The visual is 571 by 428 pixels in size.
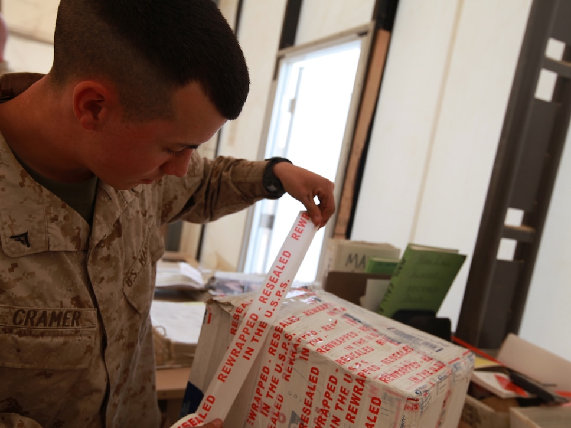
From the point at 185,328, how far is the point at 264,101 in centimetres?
237

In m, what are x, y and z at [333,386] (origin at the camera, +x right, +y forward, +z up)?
(0.07, 0.61, -0.24)

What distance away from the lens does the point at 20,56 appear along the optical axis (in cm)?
420

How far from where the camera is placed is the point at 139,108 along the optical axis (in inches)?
24.5

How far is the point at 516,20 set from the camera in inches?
58.7

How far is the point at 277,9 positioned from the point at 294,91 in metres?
0.68

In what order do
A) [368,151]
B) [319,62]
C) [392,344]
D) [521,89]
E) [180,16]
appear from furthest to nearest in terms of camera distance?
[319,62] > [368,151] > [521,89] > [392,344] > [180,16]

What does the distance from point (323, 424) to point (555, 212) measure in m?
1.19

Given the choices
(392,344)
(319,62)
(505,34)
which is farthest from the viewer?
(319,62)

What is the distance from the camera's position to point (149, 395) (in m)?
0.97

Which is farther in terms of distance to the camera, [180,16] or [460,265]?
[460,265]

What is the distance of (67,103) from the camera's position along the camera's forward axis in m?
0.64

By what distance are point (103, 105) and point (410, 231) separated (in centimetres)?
147

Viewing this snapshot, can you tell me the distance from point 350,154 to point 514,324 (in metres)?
1.09

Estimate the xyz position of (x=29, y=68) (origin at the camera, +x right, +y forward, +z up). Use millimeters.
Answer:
(-2476, 4242, 1413)

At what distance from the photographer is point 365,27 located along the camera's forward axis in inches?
85.3

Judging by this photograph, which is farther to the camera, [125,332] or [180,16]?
[125,332]

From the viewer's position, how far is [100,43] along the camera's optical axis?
0.61m

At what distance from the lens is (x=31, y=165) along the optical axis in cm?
68

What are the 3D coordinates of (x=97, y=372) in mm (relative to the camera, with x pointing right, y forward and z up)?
(-325, 759, -275)

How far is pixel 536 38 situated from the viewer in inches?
46.1

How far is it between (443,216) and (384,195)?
36 centimetres

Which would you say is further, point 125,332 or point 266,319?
point 125,332
